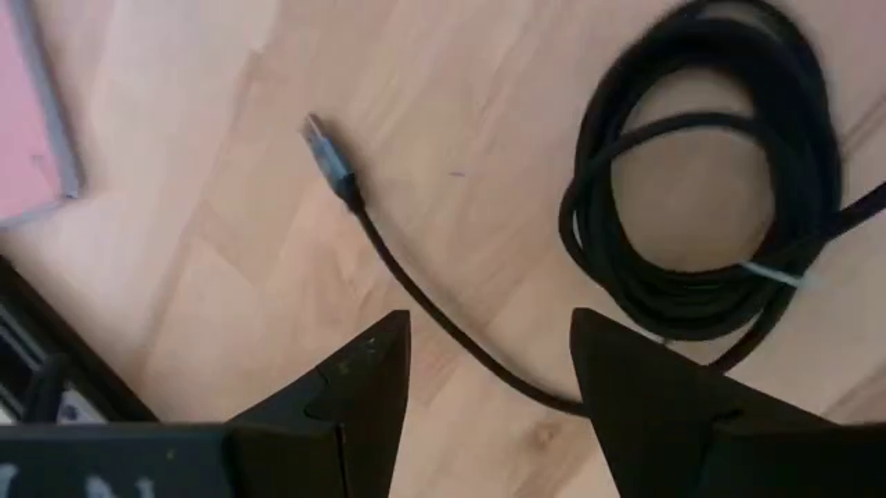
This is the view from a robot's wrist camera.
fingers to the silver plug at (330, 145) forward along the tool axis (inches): 3.3
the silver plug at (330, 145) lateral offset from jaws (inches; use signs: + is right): -2.2
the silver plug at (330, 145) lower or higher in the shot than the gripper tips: higher
